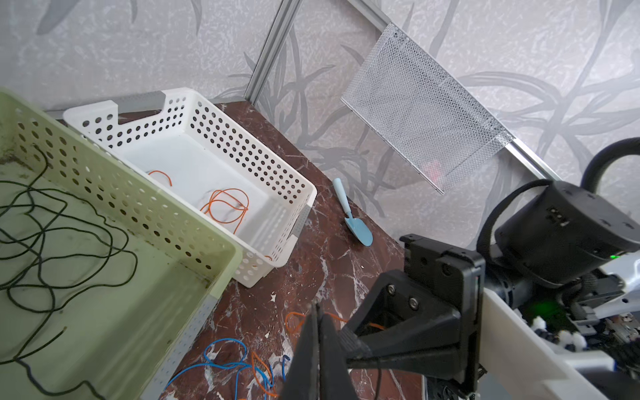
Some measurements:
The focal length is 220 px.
<question>Camera distance of the white basket at (242, 145)?</question>
<answer>44.0 cm</answer>
<question>Point (148, 367) vs point (176, 64): is the first one farther from the camera?</question>
<answer>nope</answer>
<question>How far is point (539, 238) from where the picture was taken?</question>
<answer>16.3 cm</answer>
